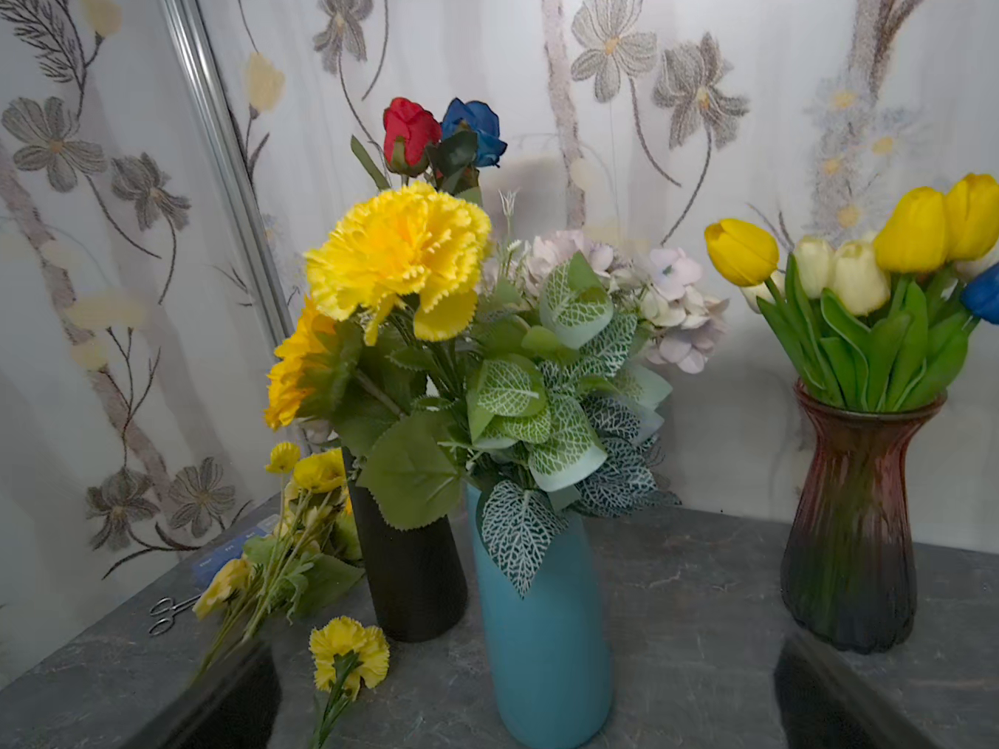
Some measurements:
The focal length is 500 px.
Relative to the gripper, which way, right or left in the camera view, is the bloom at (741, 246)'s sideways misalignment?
Right
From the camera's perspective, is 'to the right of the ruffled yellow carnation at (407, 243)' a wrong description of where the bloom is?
No
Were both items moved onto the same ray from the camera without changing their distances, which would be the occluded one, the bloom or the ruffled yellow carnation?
The bloom
